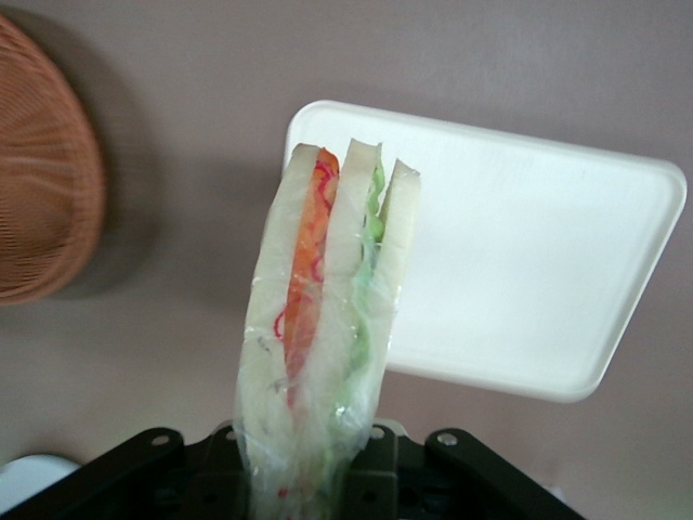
dist the sandwich at x=325, y=326 to the tray at x=520, y=271, in cm? Reply in plain English.
About 36.9 cm.
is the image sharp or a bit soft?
a bit soft
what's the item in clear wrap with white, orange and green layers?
a wrapped sandwich
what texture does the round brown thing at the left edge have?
woven, wicker-like
is the sandwich at x=325, y=326 nearer to camera compared to the tray at x=520, y=271
Reply YES or NO.
YES
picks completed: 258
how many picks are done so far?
258 picks
